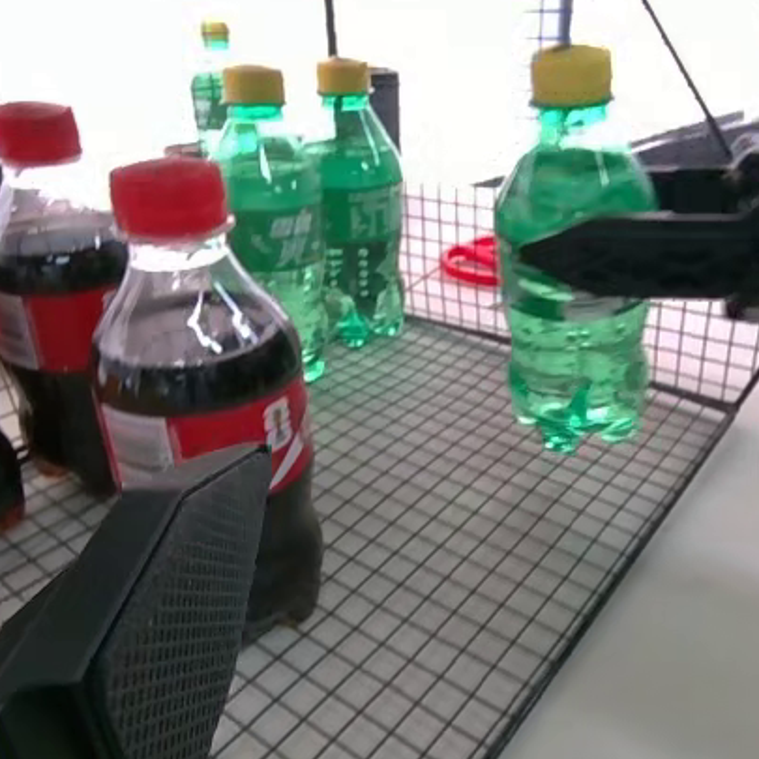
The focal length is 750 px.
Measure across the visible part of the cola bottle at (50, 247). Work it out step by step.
Physical size ≈ 14.7 cm
Endpoints: (38, 468), (59, 105)
Size in the image = √((59 − 38)² + (468 − 105)²) = 364 px
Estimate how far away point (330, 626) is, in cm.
26.1
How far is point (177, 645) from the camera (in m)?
0.07
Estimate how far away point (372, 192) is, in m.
0.41
